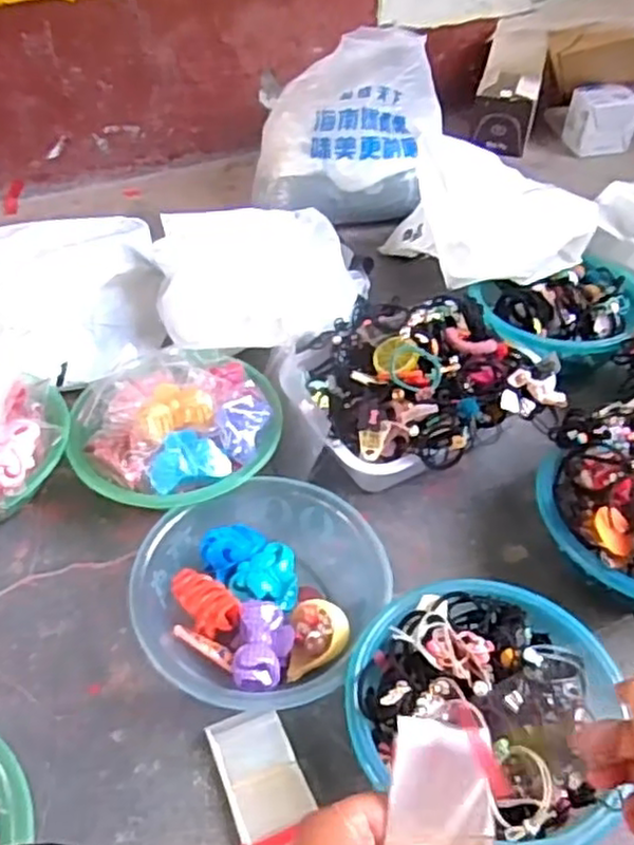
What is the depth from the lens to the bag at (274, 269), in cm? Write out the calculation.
Edge pixels: (157, 298), (369, 282)
Actual size parallel to the image plane ≈ 29.0 cm
Size in pixels = √((369 - 157)² + (298 - 282)²) = 213 px
Focal length ≈ 730 px
Depth = focal length × actual size / size in pixels = 730 × 29.0 / 213 = 99.4 cm
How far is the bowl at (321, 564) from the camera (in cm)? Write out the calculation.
Edge pixels: (126, 595), (393, 593)
Actual size parallel to the image plane ≈ 26.1 cm
Size in pixels = √((393 - 126)² + (595 - 593)²) = 267 px
Depth = focal length × actual size / size in pixels = 730 × 26.1 / 267 = 71.4 cm
